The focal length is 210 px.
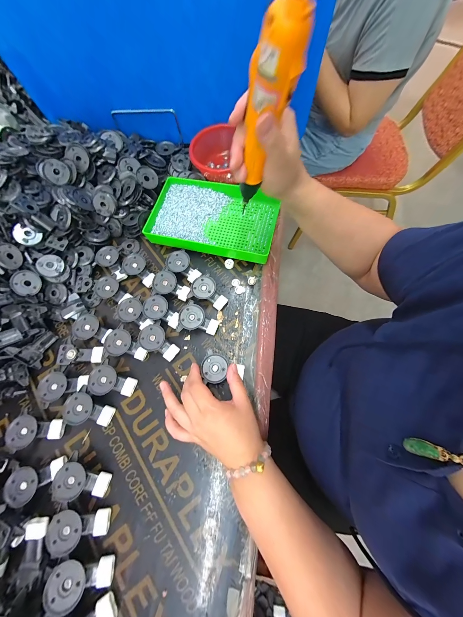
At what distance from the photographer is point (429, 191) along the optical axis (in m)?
1.48

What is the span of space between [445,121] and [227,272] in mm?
1005

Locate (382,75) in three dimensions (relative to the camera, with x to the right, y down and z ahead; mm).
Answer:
(357, -549, 501)

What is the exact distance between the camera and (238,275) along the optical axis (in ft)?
1.34

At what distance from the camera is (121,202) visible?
41.8 cm

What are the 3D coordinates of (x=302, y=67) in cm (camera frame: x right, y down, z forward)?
(6.0, -20.4, 18.0)

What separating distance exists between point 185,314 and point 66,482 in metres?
0.28

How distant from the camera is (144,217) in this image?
0.42 meters

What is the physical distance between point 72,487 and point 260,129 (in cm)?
49.0

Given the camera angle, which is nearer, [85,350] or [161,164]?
[85,350]

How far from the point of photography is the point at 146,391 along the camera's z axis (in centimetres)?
34.8

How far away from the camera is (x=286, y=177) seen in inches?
10.52

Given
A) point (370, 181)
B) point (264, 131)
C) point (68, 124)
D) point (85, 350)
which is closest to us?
point (264, 131)

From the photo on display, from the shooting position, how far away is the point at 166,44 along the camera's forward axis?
0.38 metres

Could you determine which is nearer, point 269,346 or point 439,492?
point 439,492

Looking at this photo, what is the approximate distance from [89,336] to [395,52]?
0.90 metres

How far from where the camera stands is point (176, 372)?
0.35m

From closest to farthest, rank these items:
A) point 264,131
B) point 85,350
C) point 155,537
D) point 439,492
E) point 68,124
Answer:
point 439,492 → point 264,131 → point 155,537 → point 85,350 → point 68,124

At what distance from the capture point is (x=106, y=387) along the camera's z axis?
0.33 m

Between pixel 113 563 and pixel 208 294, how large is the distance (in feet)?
1.25

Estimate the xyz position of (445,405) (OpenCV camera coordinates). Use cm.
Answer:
(17.5, 7.9, 17.3)

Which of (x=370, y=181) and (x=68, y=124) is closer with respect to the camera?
(x=68, y=124)

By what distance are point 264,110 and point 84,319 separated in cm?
39.0
